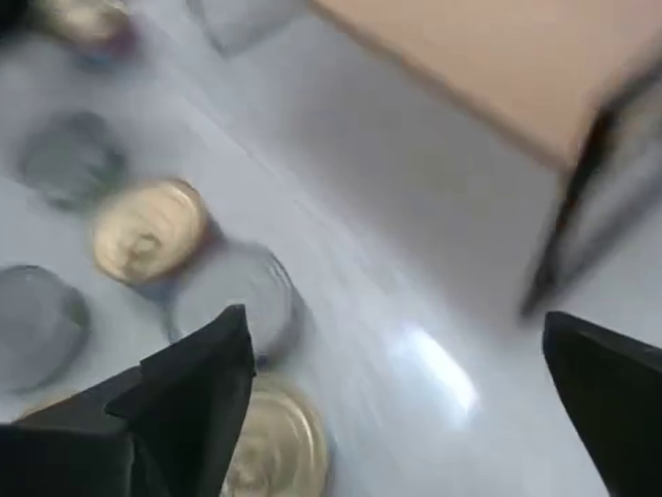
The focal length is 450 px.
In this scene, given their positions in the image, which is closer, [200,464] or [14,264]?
[200,464]

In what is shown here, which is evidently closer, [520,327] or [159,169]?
[520,327]

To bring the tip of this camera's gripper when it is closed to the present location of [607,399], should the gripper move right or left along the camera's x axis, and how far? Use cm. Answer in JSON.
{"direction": "right", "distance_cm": 3.4}

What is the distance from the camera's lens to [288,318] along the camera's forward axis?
0.926ft

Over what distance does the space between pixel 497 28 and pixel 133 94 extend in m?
0.384

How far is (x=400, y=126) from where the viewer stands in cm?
38.1

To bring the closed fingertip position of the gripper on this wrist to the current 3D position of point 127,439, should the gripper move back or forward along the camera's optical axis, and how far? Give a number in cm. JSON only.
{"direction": "back", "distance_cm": 4.9}

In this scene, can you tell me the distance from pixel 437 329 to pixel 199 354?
9.16 inches

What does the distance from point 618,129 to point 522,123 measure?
3.4 centimetres

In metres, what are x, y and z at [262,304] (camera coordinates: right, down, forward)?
(-0.042, 0.035, 0.287)

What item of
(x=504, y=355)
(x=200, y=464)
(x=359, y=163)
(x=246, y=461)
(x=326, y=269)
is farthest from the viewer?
(x=359, y=163)

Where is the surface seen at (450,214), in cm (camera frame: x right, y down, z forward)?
(8.9, -2.5, 33.0)

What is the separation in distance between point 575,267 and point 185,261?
263mm

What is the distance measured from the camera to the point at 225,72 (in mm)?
456

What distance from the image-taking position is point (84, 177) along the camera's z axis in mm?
384

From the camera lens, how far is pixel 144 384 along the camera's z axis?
7.0 cm

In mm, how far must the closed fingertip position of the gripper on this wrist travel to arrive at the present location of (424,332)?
193

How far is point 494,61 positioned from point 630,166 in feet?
0.657

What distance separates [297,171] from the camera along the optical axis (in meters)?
0.377

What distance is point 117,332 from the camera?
1.103ft

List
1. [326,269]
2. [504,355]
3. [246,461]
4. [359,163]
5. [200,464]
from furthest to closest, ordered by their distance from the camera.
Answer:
[359,163], [326,269], [504,355], [246,461], [200,464]

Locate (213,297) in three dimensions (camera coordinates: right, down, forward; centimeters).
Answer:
(-7.5, 3.2, 29.6)

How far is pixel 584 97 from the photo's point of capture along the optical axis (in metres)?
0.174

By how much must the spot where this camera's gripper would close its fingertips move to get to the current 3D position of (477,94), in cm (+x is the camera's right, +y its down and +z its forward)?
(4.4, -8.4, 7.8)

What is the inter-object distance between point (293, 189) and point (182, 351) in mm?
294

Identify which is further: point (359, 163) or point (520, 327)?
point (359, 163)

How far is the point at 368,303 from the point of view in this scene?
310mm
